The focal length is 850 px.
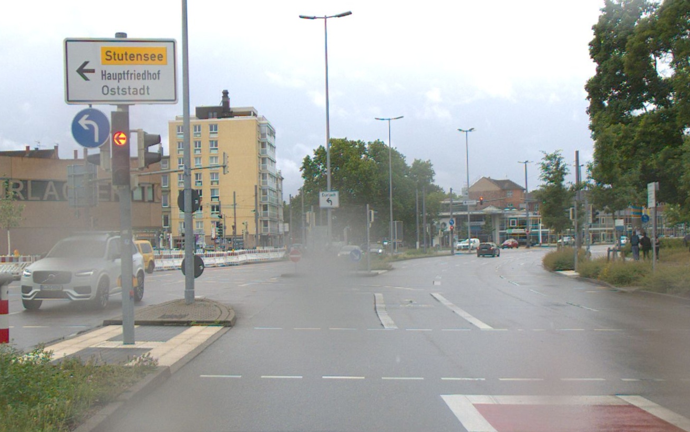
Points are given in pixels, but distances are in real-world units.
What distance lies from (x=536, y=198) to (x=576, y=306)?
106ft

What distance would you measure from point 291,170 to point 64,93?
2860cm

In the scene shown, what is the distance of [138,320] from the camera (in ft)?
52.2

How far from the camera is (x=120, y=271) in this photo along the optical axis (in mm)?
21510

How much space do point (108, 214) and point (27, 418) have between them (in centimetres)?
5850

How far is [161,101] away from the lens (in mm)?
13032

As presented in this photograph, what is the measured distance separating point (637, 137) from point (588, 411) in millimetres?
42646

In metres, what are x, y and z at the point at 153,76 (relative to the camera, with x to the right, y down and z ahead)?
(-2.95, -2.04, 13.01)

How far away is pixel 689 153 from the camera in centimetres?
2296

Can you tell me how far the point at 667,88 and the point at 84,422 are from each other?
48.3m

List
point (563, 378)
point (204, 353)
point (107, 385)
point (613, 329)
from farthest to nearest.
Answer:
point (613, 329), point (204, 353), point (563, 378), point (107, 385)

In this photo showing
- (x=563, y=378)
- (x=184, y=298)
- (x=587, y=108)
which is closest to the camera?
(x=563, y=378)

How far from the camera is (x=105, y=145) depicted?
509 inches

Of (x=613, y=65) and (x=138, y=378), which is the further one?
(x=613, y=65)

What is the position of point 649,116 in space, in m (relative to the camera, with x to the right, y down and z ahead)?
(16.98, -5.28, 48.22)

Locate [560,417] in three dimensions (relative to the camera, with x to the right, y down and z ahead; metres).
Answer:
(1.94, 1.72, 7.68)

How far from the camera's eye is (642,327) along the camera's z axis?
16209mm

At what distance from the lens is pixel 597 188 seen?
34049 mm

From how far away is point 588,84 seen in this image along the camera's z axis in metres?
54.7

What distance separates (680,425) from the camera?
7.32m

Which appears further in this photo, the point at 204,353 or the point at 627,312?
the point at 627,312

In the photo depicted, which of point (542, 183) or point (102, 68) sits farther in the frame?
point (542, 183)

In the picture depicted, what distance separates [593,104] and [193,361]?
4759cm
